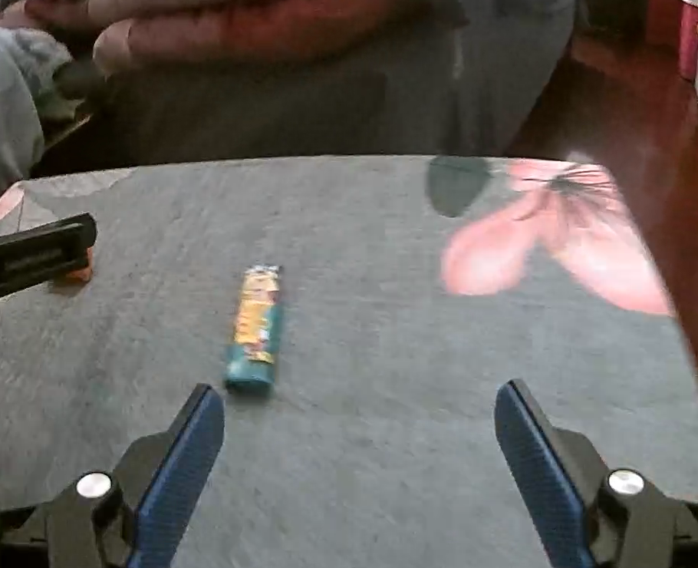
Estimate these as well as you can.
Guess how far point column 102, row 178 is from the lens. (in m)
0.383 m

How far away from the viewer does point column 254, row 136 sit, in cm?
60.3 cm

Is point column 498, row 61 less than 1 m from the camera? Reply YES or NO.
YES

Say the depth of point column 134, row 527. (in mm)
65 mm

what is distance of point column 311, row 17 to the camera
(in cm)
44.6 cm

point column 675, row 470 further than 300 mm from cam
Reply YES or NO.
NO

